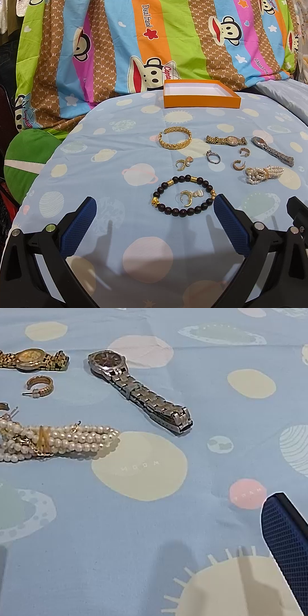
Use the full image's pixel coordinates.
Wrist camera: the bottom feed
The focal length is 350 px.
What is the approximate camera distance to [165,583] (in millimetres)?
142

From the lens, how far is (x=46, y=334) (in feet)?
0.839

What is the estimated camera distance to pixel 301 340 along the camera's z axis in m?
0.285

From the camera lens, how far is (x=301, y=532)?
93 millimetres

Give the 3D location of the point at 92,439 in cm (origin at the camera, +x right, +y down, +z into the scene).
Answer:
(-3.2, -1.2, 18.1)

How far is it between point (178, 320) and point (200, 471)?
16.5cm

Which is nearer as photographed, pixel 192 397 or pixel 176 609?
pixel 176 609

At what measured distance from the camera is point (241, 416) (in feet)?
0.693

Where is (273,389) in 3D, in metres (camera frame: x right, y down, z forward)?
(0.085, -0.048, 0.232)

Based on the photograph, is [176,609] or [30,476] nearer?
[176,609]

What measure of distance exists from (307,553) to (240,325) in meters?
0.255

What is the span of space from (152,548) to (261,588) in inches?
2.06

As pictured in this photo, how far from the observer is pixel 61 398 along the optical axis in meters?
0.210

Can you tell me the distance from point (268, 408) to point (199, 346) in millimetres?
80

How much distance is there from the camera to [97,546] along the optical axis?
5.89 inches

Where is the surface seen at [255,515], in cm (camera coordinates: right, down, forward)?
(5.0, 2.7, 16.6)

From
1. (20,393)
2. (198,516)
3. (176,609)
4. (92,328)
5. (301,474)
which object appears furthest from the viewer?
(92,328)

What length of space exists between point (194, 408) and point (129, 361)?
64 mm

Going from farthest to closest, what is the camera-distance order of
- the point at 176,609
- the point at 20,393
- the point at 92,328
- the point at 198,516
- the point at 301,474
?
the point at 92,328 > the point at 20,393 > the point at 301,474 > the point at 198,516 > the point at 176,609

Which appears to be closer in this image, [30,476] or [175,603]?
[175,603]

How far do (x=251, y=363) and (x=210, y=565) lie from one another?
0.166m

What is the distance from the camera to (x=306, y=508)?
0.557ft

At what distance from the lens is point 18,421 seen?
0.634 ft
